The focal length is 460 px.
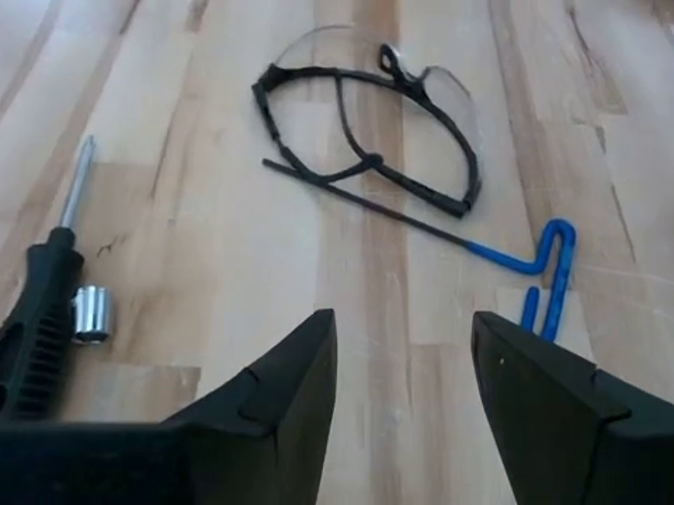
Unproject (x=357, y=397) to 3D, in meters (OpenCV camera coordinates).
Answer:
(0.009, 0.062, 0.193)

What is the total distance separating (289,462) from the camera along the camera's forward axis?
0.066m

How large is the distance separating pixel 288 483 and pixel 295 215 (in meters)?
0.180

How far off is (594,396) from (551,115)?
26.8 cm

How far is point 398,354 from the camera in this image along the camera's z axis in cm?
20.3

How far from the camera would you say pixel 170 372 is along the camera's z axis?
19.4 centimetres

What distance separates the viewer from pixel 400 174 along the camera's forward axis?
251mm

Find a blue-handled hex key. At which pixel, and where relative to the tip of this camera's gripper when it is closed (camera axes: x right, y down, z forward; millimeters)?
[542,267], offset (88, -12, 118)

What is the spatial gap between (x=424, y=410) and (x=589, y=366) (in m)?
0.128

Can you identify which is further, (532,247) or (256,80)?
(256,80)

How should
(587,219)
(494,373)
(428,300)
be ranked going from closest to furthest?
1. (494,373)
2. (428,300)
3. (587,219)

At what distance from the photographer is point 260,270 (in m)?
0.220

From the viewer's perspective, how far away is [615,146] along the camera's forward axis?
0.275 meters

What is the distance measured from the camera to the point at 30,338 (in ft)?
0.578

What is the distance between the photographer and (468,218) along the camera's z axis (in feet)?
0.793

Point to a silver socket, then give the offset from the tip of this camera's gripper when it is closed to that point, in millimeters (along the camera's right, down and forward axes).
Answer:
(93, 312), offset (-117, 6, 84)

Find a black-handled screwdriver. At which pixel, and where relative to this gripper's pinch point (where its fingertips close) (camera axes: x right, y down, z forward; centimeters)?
(13, 337), offset (-13.9, 1.3, 6.9)

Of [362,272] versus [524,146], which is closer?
[362,272]

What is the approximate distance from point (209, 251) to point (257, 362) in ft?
0.506

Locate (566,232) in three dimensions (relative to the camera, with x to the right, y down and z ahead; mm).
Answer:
(123, -11, 236)
